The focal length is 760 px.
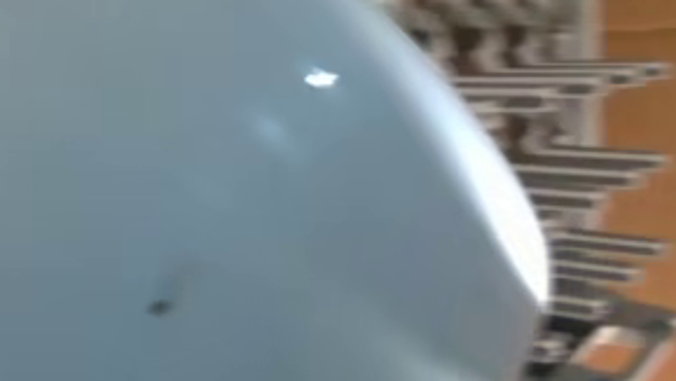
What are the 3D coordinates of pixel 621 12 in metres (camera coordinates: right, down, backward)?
(0.209, -0.131, -0.538)

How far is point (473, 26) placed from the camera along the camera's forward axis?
0.39 m

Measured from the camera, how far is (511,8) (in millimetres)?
414

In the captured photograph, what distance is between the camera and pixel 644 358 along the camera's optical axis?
0.41 m

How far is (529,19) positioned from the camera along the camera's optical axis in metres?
0.43

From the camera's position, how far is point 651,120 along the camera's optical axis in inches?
21.23

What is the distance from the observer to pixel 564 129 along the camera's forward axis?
47.7 cm

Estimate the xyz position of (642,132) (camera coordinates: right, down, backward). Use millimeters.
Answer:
(229, -44, -545)

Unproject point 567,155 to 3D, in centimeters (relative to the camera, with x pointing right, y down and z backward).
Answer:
(14.1, -2.2, -45.2)

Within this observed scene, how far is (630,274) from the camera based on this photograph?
1.427ft

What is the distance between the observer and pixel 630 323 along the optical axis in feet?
1.48

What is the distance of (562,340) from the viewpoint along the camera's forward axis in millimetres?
429
